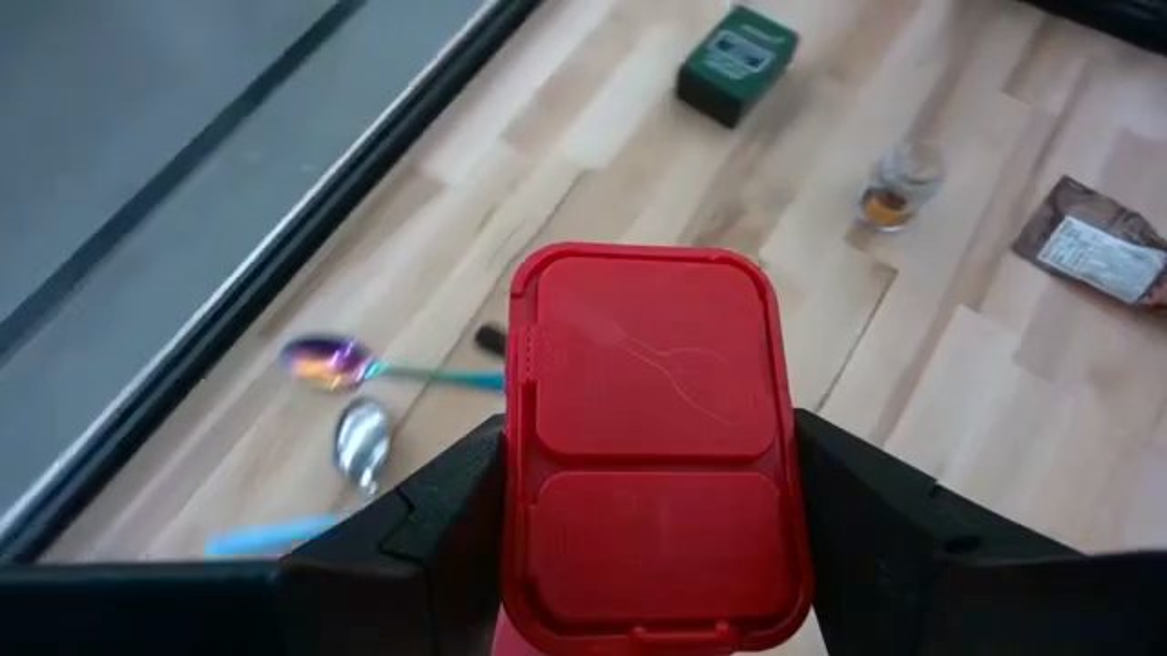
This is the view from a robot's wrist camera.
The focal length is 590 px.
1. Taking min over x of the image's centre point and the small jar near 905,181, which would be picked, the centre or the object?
The centre.
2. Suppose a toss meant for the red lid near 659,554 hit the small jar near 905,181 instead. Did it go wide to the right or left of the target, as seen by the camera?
Right.
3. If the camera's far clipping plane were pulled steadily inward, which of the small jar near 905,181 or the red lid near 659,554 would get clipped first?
The small jar.
